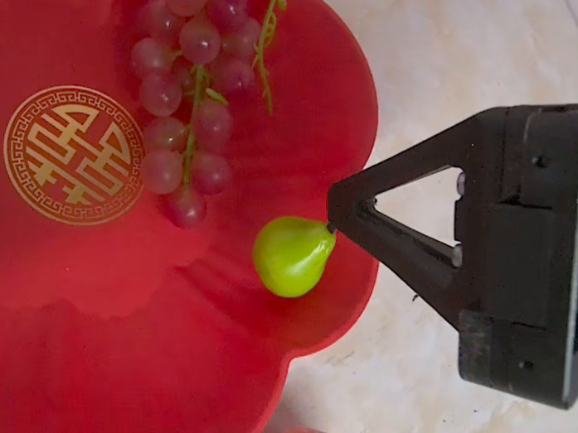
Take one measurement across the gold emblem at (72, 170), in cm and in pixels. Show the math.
Actual span ≈ 5.8 cm
Edges: (69, 223), (77, 86)
Span in the image = sqrt((77 - 69)^2 + (223 - 86)^2) = 137 px
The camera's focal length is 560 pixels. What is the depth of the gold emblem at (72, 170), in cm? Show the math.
Depth = focal length * actual span / span in the image = 560 * 5.8 / 137 = 23.7 cm
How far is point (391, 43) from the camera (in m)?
0.349
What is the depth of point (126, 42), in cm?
26.2
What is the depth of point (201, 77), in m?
0.249
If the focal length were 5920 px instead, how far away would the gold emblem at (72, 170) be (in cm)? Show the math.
Depth = focal length * actual span / span in the image = 5920 * 5.8 / 137 = 250.6 cm
